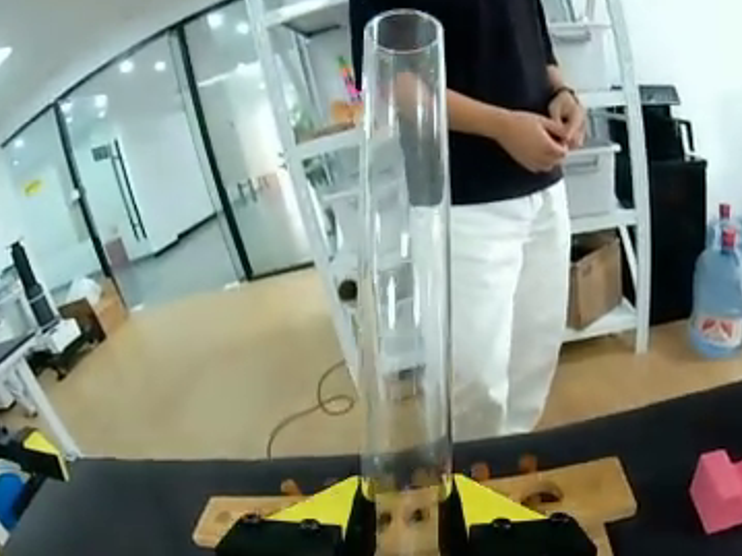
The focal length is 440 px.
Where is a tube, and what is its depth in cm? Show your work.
Position in the image: (402, 162)
Endpoints: (361, 375), (449, 374)
Size in pixels = √((449 - 361)² + (375 - 374)²) = 88 px
Actual size ≈ 1.9 cm
Depth = focal length × actual size / size in pixels = 440 × 1.9 / 88 = 9.5 cm
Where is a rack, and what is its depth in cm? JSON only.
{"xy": [302, 27], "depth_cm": 132.7}
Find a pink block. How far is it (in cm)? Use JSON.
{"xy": [724, 497], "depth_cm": 20.6}
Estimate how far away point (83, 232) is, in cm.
328.8
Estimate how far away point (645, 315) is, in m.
1.541
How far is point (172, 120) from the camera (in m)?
2.953
